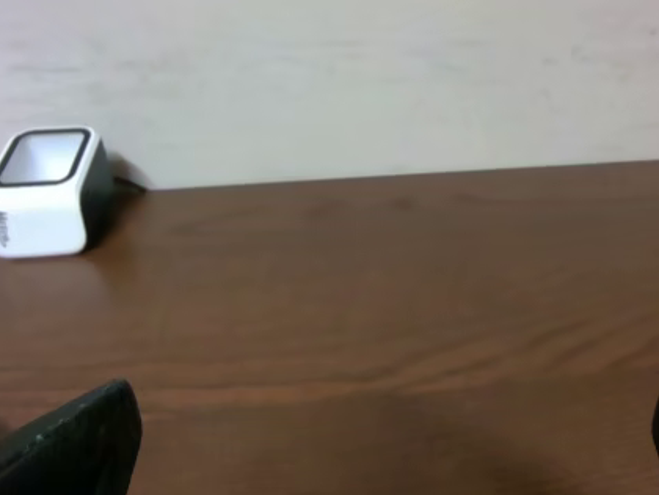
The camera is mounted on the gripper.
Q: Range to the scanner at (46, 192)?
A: 47.8 cm
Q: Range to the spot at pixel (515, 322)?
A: 36.4 cm
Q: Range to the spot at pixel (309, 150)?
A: 60.0 cm
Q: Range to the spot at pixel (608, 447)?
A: 26.7 cm
